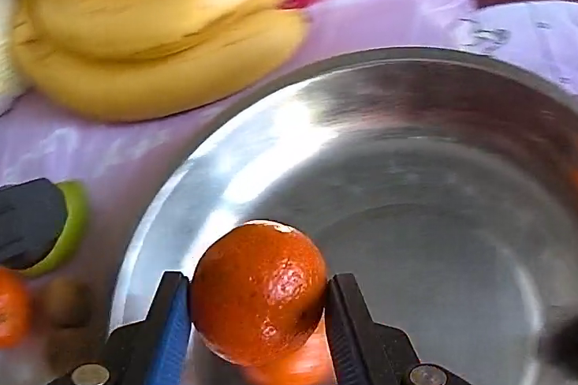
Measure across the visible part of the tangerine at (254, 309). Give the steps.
Real size ≈ 3.7 cm
Edges: (248, 365), (266, 221)
Apparent size = √((266 − 248)² + (365 − 221)²) = 145 px
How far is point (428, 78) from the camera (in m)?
0.198
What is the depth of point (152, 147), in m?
0.250
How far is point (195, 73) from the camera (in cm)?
24.4
